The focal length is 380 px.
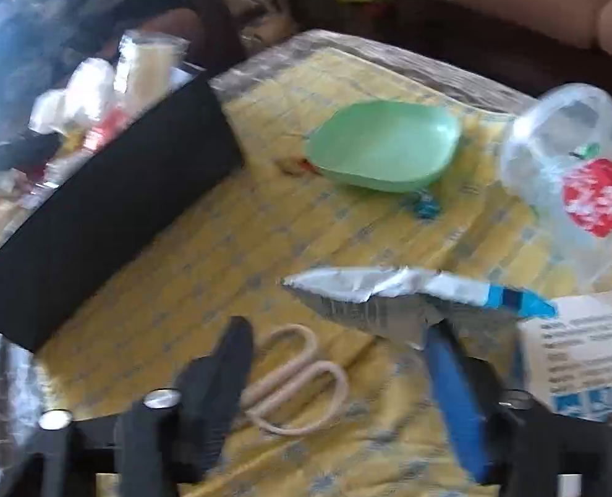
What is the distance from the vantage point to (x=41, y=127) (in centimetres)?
37.1

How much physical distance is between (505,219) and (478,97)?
0.179 meters

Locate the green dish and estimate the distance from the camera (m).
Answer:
(386,147), 0.362 m

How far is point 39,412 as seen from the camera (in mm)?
293

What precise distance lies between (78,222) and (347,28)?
137.7cm

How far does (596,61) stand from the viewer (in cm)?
57.8

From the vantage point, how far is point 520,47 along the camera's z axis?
743 mm

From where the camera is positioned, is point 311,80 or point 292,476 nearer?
point 292,476

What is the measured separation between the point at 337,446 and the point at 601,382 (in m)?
0.173

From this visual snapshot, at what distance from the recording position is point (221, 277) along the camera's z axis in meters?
0.325

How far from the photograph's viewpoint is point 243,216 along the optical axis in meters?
0.360

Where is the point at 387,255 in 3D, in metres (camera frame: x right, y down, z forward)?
(0.064, 0.006, 0.294)

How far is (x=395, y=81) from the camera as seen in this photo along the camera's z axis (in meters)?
0.426

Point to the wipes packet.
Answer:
[413, 298]

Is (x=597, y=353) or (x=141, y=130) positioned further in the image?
(x=141, y=130)

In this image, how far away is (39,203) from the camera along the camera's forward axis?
0.872ft

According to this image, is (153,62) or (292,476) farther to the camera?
(153,62)

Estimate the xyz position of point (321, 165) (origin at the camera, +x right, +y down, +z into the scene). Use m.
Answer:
(0.013, -0.071, 0.323)

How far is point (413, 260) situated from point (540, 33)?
30.65 inches
